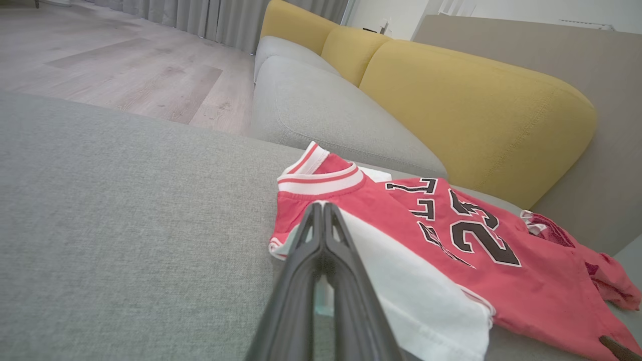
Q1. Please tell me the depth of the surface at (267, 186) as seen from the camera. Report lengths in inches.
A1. Looks like 10.0 inches.

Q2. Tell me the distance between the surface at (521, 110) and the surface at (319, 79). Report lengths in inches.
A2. About 28.2 inches apart.

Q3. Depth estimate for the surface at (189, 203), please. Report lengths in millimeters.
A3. About 198 millimeters.

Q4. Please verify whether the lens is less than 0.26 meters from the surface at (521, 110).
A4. no

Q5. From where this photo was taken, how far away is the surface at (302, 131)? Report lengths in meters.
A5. Roughly 0.561 meters.

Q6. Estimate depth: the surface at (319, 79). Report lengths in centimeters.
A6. Somewhere near 102.9 centimeters.

